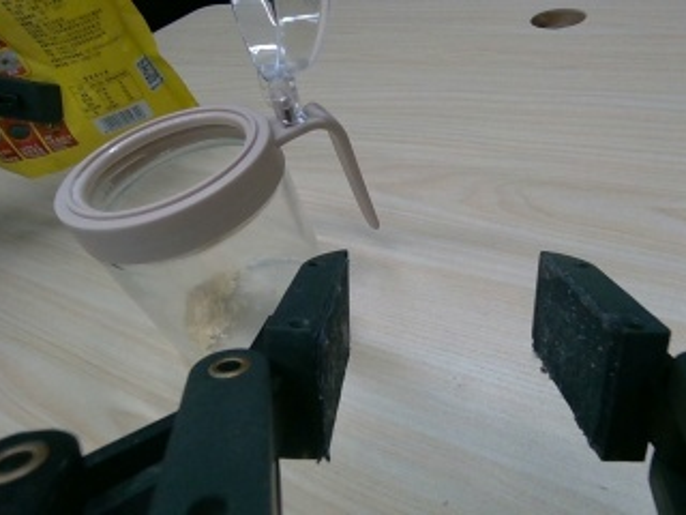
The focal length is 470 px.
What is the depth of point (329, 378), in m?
0.080
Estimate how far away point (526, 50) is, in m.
0.393
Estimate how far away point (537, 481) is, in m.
0.157
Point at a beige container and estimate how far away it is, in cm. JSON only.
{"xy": [176, 202], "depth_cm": 14.4}
